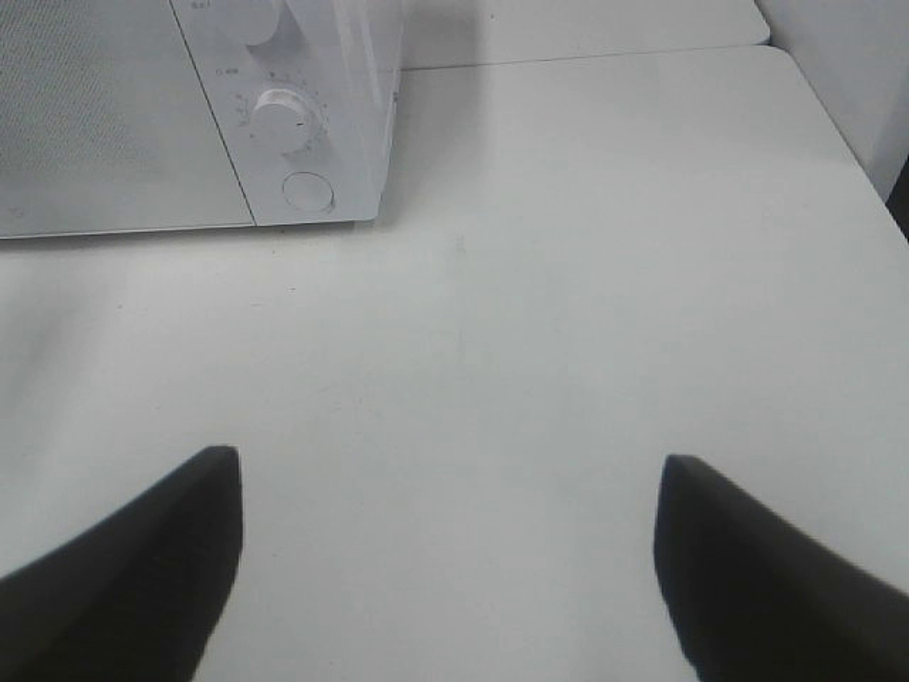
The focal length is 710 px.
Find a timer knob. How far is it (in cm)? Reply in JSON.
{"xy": [286, 117], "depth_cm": 43.4}
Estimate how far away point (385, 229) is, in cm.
52.9
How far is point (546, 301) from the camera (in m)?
0.469
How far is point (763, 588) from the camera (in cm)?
8.8
